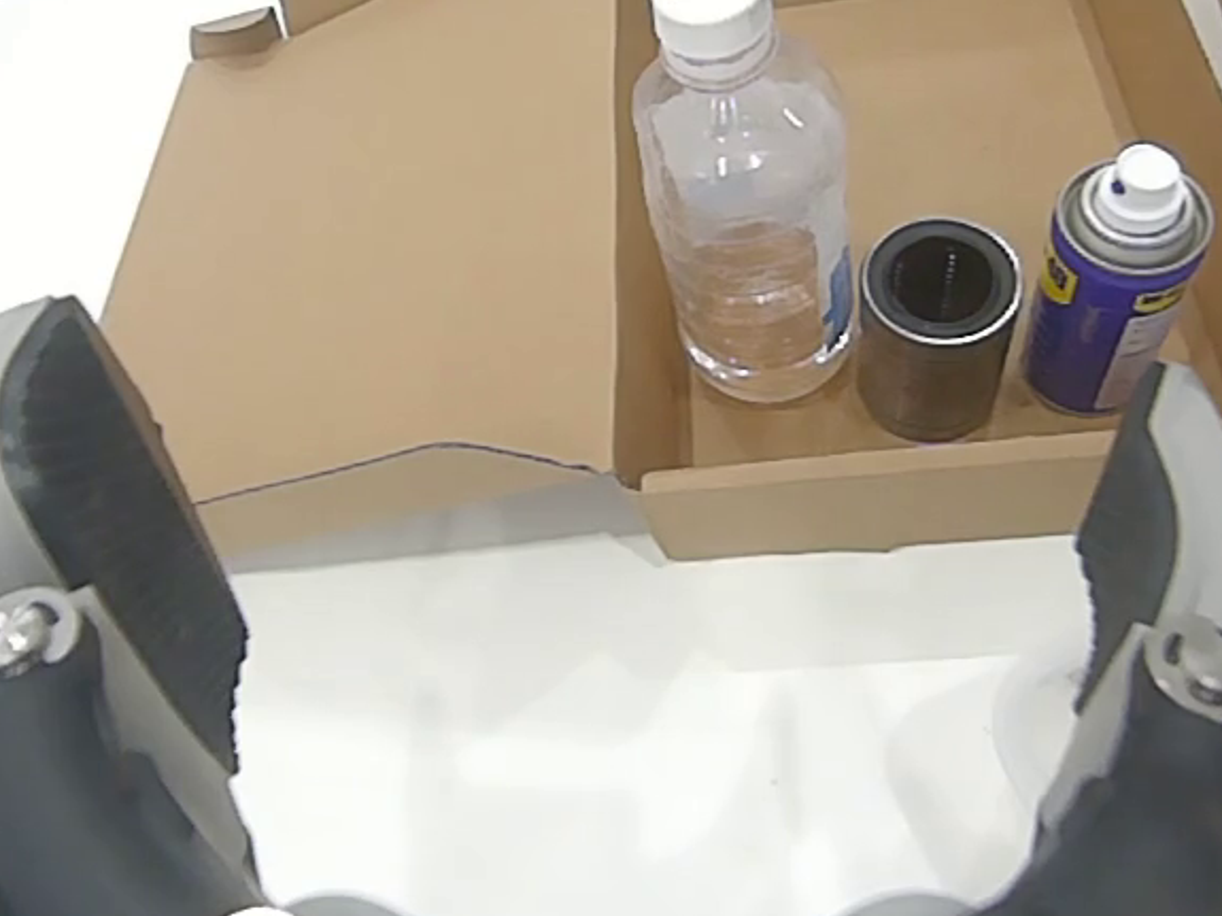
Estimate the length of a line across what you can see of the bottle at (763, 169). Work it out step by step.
Physical size ≈ 6.1 cm
Edge pixels: (644, 188), (844, 157)
Apparent size = √((844 − 644)² + (188 − 157)²) = 202 px
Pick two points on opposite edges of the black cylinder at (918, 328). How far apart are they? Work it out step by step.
Physical size ≈ 4.5 cm
Edge pixels: (862, 325), (1011, 335)
Apparent size = √((1011 − 862)² + (335 − 325)²) = 149 px
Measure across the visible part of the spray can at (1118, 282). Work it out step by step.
Physical size ≈ 4.1 cm
Edge pixels: (1049, 250), (1176, 309)
Apparent size = √((1176 − 1049)² + (309 − 250)²) = 140 px
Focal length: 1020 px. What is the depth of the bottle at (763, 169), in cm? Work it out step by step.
Distance from the camera = focal length × physical size ÷ apparent size = 1020 × 6.1 ÷ 202 = 30.8 cm
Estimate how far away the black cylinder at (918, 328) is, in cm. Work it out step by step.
Distance from the camera = focal length × physical size ÷ apparent size = 1020 × 4.5 ÷ 149 = 30.8 cm
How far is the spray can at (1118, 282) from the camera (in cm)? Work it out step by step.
Distance from the camera = focal length × physical size ÷ apparent size = 1020 × 4.1 ÷ 140 = 29.9 cm
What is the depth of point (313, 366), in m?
0.401
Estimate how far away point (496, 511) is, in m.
0.391
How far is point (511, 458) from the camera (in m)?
0.302
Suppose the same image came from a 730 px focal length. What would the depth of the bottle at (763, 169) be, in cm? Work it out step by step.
Distance from the camera = focal length × physical size ÷ apparent size = 730 × 6.1 ÷ 202 = 22.0 cm
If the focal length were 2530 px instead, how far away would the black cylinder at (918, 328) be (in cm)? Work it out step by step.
Distance from the camera = focal length × physical size ÷ apparent size = 2530 × 4.5 ÷ 149 = 76.4 cm
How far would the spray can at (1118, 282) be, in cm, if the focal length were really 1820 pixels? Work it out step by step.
Distance from the camera = focal length × physical size ÷ apparent size = 1820 × 4.1 ÷ 140 = 53.3 cm
